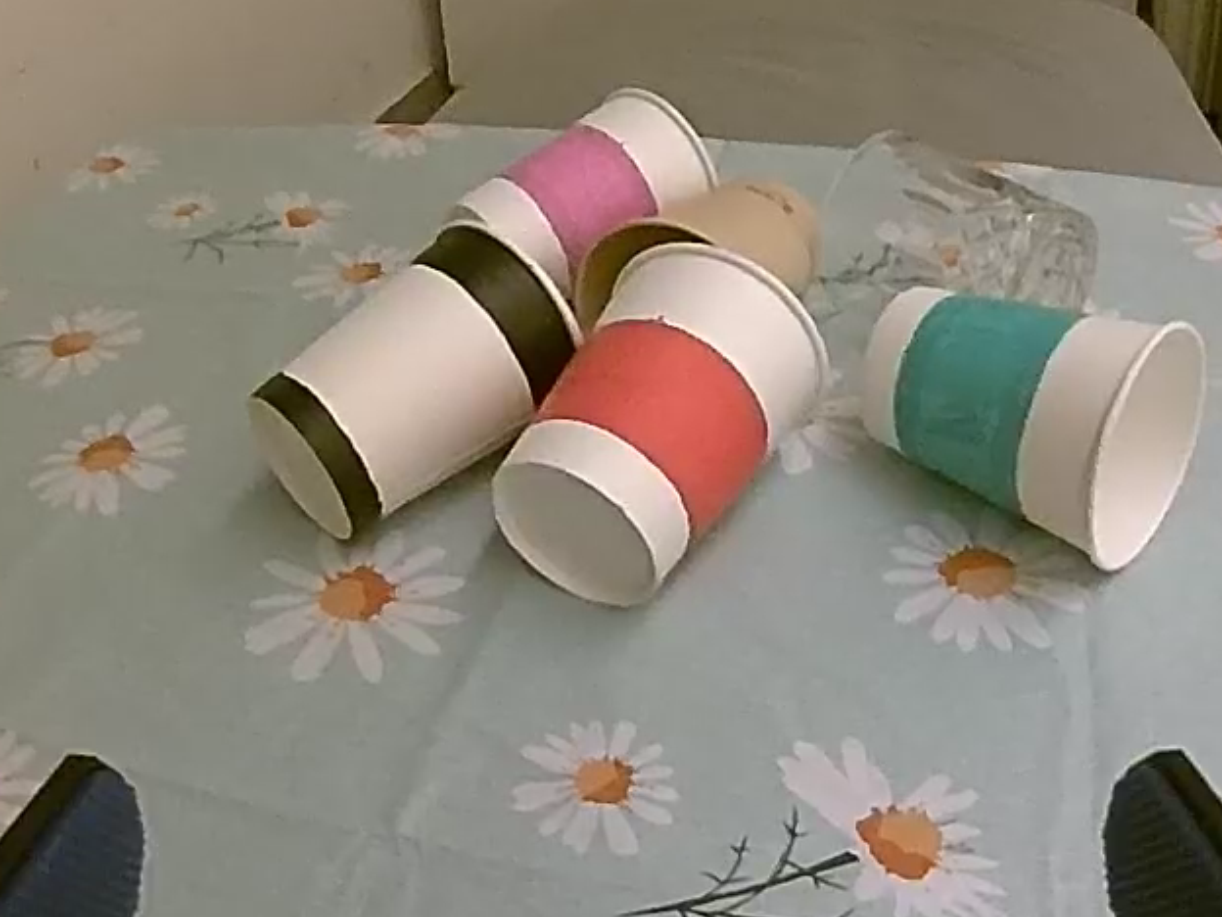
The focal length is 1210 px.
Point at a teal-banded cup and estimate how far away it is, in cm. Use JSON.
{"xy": [1058, 416], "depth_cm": 31.2}
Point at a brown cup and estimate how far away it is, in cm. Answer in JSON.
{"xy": [764, 220], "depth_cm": 41.3}
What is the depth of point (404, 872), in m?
0.27
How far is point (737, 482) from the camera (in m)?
0.34
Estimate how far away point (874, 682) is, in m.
0.31
